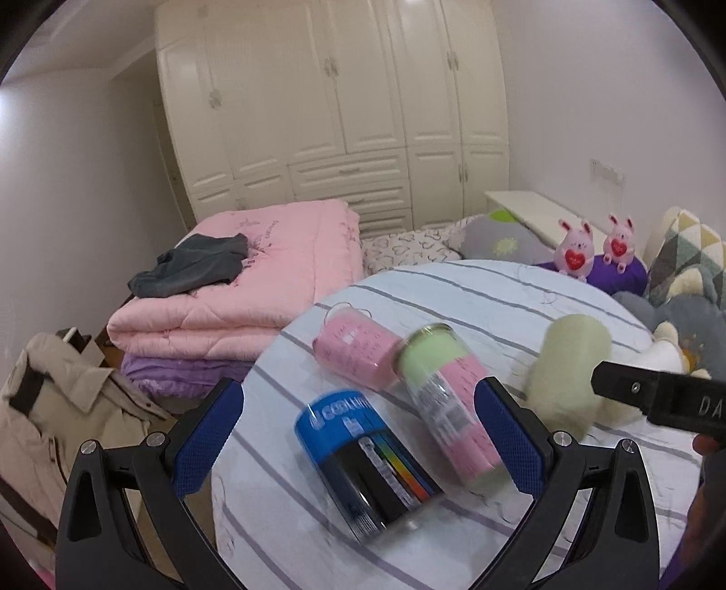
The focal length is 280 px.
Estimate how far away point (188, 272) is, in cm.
80.1
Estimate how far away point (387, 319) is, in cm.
33.9
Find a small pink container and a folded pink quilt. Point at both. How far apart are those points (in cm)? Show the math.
Small pink container: pixel (353, 349), depth ≈ 24.1 cm
Folded pink quilt: pixel (244, 290), depth ≈ 76.6 cm
Gap across the image ≈ 32.9 cm
Depth gap = 76.6 − 24.1 = 52.5 cm
Straight-line distance = √(gap across the image² + depth gap²) = √(32.9² + 52.5²) = 62.0 cm
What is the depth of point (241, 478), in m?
0.194
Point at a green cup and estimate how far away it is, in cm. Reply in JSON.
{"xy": [572, 367], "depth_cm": 16.7}
